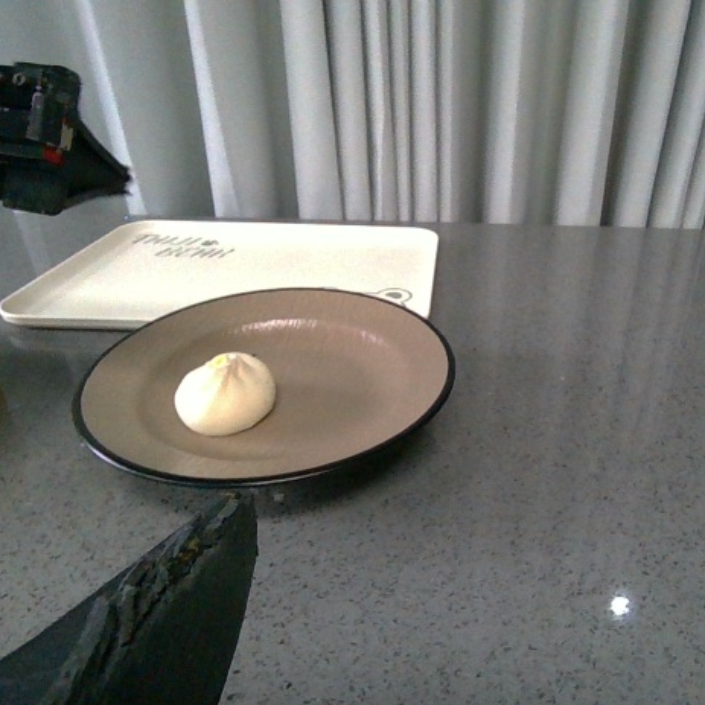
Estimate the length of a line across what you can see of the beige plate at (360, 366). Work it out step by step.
True size: about 21.8 cm
Edges: (77, 424), (450, 350)
Size in the image = sqrt((450 - 77)^2 + (424 - 350)^2) = 380 px
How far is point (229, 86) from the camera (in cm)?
71.4
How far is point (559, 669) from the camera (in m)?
0.255
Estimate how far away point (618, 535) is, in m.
0.323
